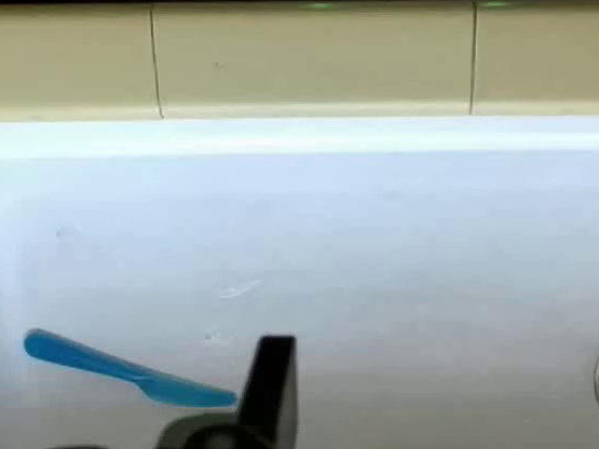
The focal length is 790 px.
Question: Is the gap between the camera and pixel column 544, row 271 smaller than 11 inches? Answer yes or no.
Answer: No.

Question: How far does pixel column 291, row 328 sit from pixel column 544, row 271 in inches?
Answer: 8.2 inches.

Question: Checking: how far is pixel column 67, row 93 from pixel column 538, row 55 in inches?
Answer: 9.2 inches.

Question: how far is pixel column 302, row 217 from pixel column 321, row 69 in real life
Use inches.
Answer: 8.9 inches.

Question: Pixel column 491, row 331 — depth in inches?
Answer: 25.1 inches.

